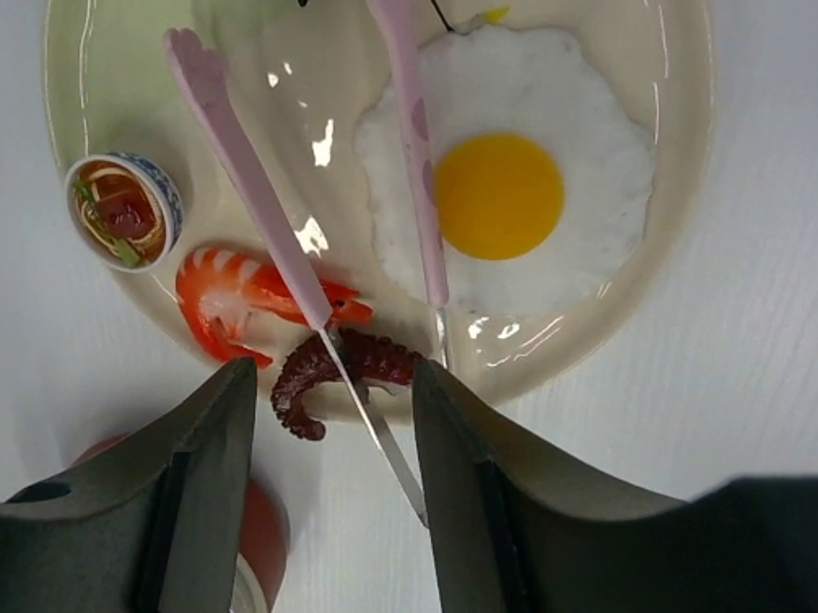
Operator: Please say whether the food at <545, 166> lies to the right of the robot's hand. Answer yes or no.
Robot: yes
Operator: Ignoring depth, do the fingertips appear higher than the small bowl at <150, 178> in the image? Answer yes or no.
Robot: no
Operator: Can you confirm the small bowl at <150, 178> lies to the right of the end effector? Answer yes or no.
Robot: no
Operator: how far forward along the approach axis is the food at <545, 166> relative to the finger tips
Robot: roughly 6.6 cm
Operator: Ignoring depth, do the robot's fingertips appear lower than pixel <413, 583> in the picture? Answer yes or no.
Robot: no
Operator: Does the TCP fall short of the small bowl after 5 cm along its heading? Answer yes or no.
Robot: yes
